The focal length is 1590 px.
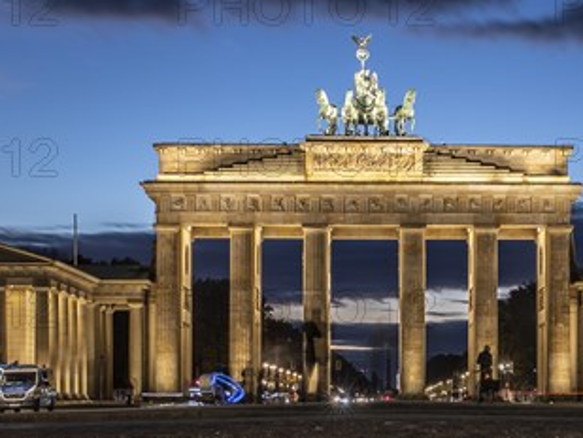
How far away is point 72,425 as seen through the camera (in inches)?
1638

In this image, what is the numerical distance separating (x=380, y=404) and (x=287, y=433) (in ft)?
117

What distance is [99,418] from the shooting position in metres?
48.6

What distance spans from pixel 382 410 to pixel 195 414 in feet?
29.5

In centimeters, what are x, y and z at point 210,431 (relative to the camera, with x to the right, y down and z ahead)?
(-175, 459, 3452)

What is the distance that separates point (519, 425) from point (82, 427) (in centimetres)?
1073

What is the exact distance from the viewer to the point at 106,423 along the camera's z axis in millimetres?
43428

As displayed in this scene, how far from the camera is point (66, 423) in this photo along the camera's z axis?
4370 centimetres

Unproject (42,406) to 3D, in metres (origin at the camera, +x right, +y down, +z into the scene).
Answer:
(-11.18, 8.44, 72.06)

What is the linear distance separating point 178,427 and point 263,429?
3.07 metres

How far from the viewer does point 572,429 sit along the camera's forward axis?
35.5 meters

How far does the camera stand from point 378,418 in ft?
151

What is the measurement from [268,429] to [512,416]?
51.3 ft

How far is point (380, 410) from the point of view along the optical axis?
188 ft

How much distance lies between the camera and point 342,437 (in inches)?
1176

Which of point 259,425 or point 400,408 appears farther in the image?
point 400,408

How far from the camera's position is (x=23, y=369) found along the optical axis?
7234cm

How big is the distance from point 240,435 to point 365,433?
2612 millimetres

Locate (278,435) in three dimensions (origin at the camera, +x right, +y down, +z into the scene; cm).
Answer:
(-26, 423, 3120)
